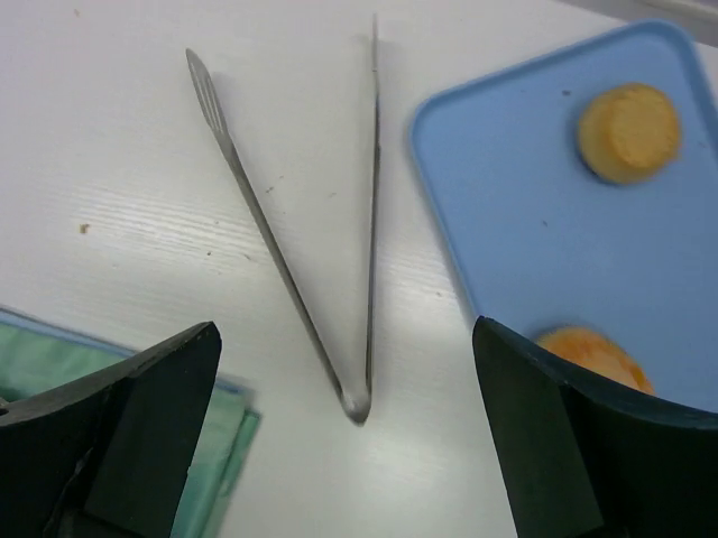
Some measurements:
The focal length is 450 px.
Is the blue tray at (554, 247) less than 50 centimetres from where the fingers end? -> Yes.
What's the camera's distance to the bread at (629, 126)? Use cm. Roughly is fine. Don't use digits. -> Twenty-eight centimetres.
left or right for the bread at (629, 126) -> Right.
